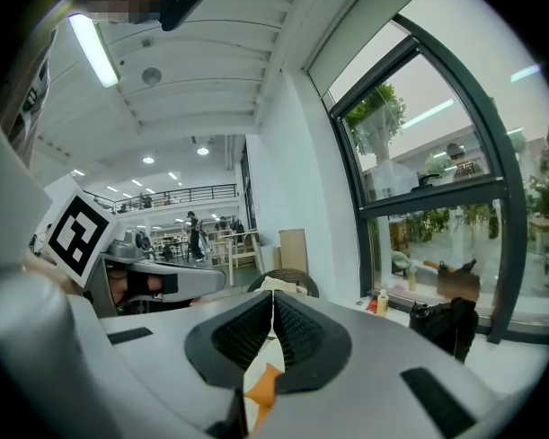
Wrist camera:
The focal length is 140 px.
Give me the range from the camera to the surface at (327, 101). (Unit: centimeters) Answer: About 96.0 centimeters from the camera.
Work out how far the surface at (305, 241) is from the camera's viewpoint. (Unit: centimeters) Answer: It's 114.6 centimeters away.
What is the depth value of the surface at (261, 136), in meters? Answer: Somewhere near 2.015 meters.
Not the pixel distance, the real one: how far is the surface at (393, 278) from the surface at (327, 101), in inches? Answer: About 61.5 inches.
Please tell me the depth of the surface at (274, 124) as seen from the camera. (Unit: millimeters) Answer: About 1465 millimeters from the camera.
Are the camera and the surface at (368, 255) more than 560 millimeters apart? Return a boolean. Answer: True
